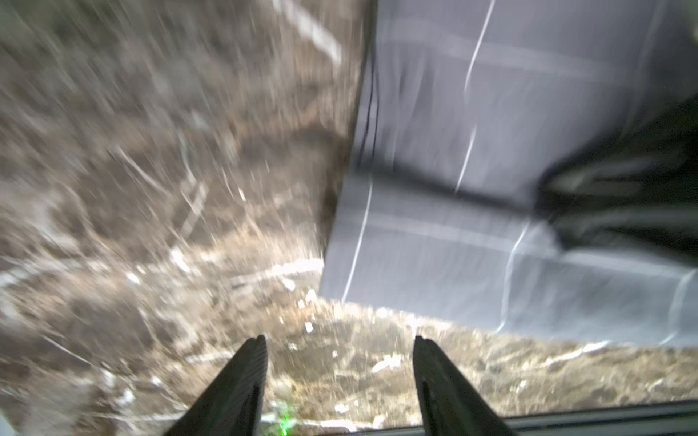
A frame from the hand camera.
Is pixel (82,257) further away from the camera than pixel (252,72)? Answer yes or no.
Yes.
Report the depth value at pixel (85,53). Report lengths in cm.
14.6 centimetres.
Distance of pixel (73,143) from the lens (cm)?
16.2 centimetres.
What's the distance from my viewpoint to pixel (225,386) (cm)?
7.0 centimetres.
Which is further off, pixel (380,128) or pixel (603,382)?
Pixel (603,382).
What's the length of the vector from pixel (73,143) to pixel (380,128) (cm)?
20.4 centimetres.
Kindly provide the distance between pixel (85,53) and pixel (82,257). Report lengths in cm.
13.7 centimetres.
